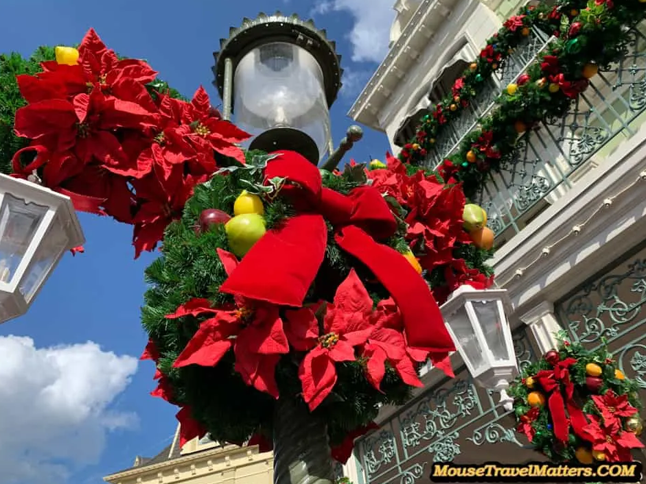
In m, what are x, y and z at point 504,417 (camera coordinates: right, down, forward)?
(2.26, 2.20, 5.80)

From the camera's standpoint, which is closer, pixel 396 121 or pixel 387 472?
pixel 387 472

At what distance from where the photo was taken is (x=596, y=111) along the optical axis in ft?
15.6

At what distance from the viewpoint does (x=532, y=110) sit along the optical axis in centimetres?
517

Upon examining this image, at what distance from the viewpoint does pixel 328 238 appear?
5.18ft

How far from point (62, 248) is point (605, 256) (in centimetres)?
466

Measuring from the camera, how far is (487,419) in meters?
6.72

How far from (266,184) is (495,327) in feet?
5.31

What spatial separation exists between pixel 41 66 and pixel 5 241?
864mm

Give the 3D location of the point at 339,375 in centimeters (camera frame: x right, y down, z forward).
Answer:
(5, 39, 135)

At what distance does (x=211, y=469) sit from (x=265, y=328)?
19.2 meters

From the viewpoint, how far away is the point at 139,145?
6.20ft

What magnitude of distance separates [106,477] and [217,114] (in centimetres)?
2181

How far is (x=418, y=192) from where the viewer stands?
2097 millimetres

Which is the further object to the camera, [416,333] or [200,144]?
[200,144]

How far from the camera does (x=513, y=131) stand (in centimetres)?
536

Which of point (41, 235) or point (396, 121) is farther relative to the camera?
point (396, 121)

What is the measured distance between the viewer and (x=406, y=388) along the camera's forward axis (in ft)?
5.18

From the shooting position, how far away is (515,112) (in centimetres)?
521

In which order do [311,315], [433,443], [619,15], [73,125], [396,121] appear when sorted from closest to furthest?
[311,315], [73,125], [619,15], [433,443], [396,121]

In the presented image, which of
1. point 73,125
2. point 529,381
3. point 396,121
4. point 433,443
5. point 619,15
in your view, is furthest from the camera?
point 396,121

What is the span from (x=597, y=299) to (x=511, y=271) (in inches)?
34.0

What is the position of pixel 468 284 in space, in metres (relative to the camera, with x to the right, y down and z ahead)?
(0.71, 0.20, 2.25)
